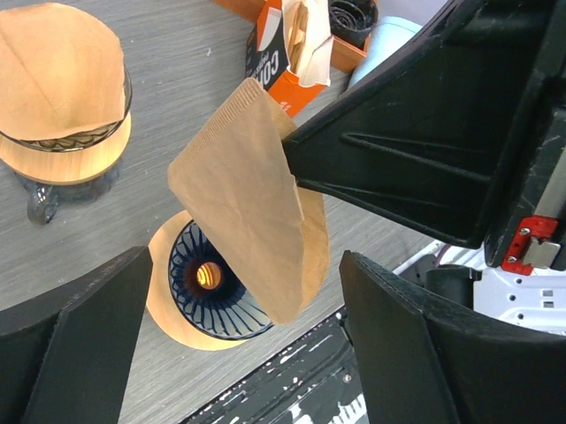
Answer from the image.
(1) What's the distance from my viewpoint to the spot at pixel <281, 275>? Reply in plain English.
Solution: 184 millimeters from the camera.
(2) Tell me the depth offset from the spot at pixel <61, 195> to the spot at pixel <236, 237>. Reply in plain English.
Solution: Something like -214 millimeters.
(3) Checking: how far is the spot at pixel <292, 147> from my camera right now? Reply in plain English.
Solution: It's about 145 millimeters away.
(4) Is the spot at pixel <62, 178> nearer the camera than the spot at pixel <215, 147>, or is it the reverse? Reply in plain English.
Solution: The spot at pixel <215, 147>, by the look of it.
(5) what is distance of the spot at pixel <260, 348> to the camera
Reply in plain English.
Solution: Somewhere near 461 millimeters.
